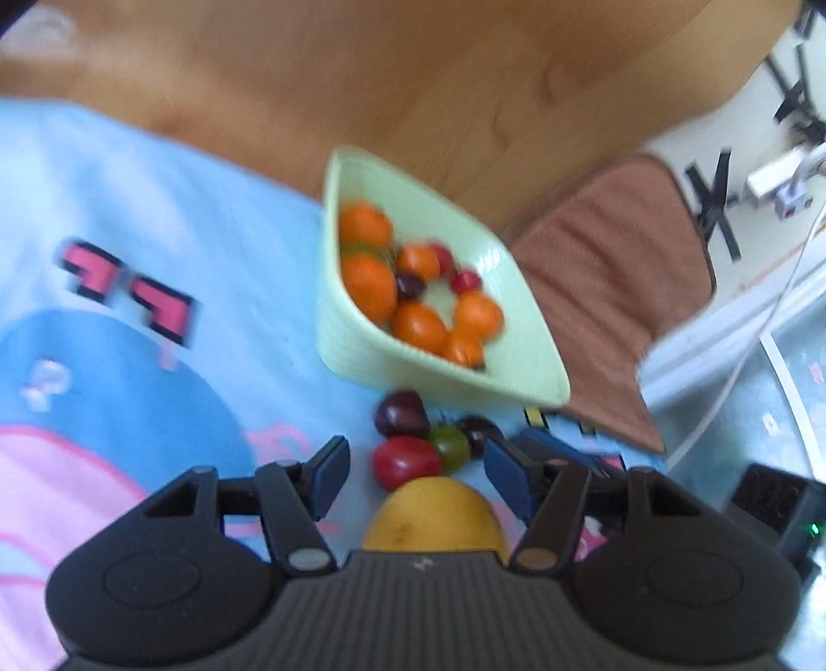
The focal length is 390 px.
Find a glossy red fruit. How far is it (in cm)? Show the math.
Position in the image: (445, 259)
Endpoints: (439, 243), (449, 278)
Size in the image = √((449 − 439)² + (278 − 243)²) = 36 px
True size ≈ 2.8 cm
Depth = focal length × true size ÷ size in the image = 390 × 2.8 ÷ 36 = 30.3 cm
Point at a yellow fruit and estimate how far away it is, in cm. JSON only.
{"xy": [431, 513], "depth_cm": 11.5}
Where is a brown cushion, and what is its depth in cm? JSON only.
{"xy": [615, 266], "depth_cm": 39.2}
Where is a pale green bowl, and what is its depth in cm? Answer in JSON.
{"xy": [526, 371], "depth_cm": 26.2}
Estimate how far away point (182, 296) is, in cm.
15.1
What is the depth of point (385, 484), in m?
0.16
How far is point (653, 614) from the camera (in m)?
0.04
